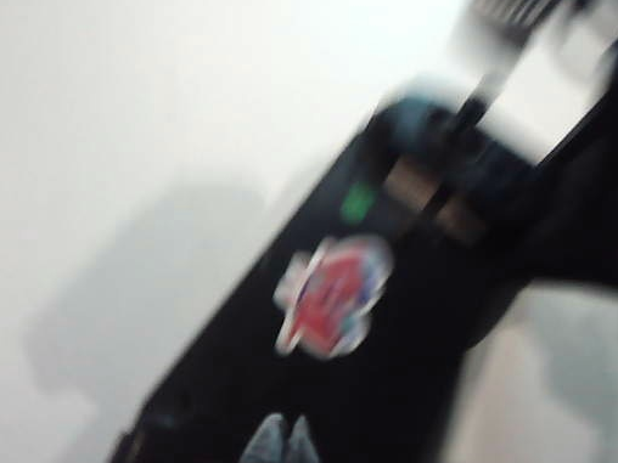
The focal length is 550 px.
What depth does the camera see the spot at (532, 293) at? The depth is 0.262 m.
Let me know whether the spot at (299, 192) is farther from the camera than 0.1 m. yes
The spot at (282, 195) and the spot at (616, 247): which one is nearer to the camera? The closer one is the spot at (616, 247).
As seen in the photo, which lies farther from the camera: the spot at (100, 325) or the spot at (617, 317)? I'd go with the spot at (617, 317).
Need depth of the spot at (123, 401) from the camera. Looks like 0.187 m.
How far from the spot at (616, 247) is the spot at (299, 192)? About 0.124 m.
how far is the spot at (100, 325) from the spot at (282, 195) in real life 0.088 m or so.
